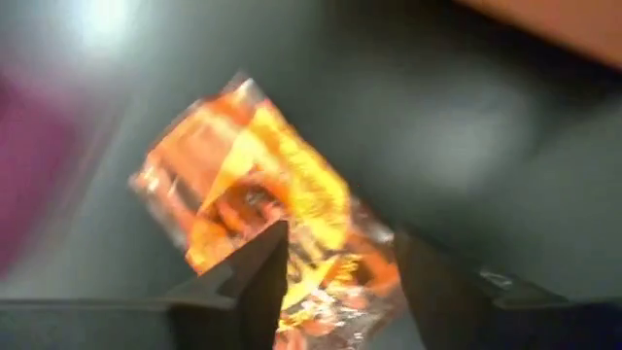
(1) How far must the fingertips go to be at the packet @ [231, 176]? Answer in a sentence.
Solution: Measured from the fingertips, the packet @ [231, 176] is 5.2 cm away.
